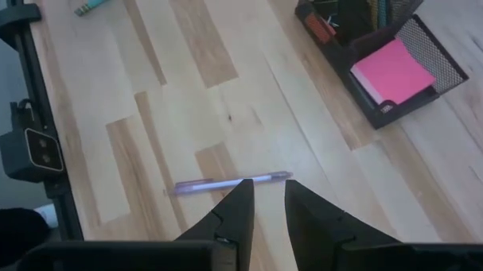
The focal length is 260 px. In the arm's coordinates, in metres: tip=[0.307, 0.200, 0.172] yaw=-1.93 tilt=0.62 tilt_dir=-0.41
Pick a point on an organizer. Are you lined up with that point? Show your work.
Organizer: at (345, 47)
Where the gripper would land if lowered straight down: (247, 204)
Offset right in the picture ≈ 0.117 m
Offset up in the picture ≈ 0.187 m
Picture right, in the arm's axes = (cos(yaw), sin(yaw)) = (cos(-1.93), sin(-1.93)) = (-0.352, -0.936)
Picture up, in the arm's axes = (-sin(yaw), cos(yaw)) = (0.936, -0.352)
Move = offset right · picture right + offset up · picture up = 0.117 · (-0.352, -0.936) + 0.187 · (0.936, -0.352) = (0.134, -0.175) m
New position = tip + move = (0.307, 0.200) + (0.134, -0.175) = (0.441, 0.025) m
Distance to move = √(0.134² + (-0.175)²) = 0.220 m
Lined up (within 0.02 m)? 0.220 ≥ 0.02, so no
